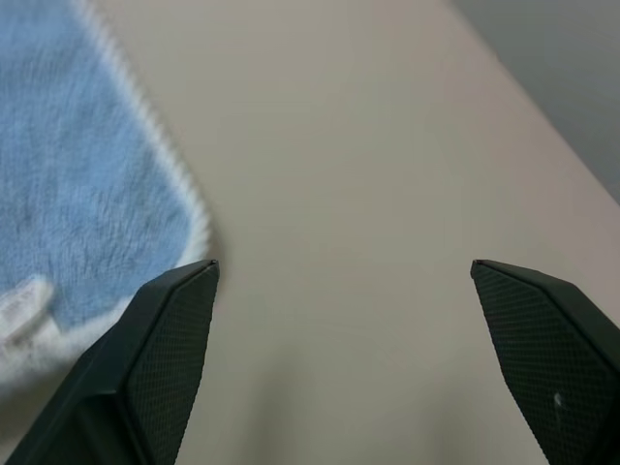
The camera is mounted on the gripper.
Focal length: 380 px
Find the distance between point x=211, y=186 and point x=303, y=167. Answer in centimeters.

5.0

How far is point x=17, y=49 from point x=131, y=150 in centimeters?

7.1

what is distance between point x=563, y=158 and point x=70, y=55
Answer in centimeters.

32.6

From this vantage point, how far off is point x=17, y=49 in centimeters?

17.2

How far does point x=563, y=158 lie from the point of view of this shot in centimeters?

28.6

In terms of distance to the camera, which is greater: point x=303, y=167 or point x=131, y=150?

point x=303, y=167

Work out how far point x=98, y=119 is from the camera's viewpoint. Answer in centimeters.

17.1

